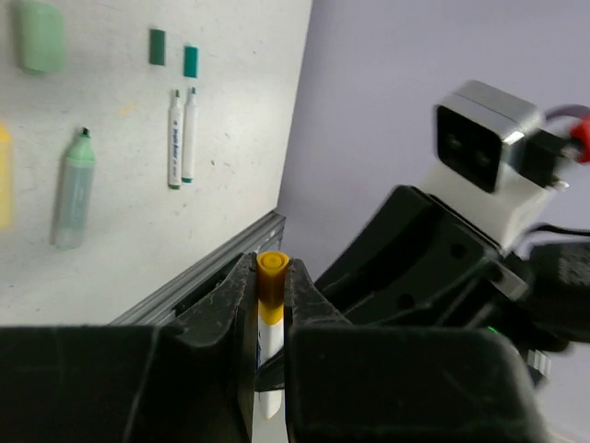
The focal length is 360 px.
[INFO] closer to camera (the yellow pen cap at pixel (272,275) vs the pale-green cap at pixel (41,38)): the yellow pen cap
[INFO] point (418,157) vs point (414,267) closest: point (414,267)
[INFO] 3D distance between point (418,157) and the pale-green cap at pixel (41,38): 62.3 cm
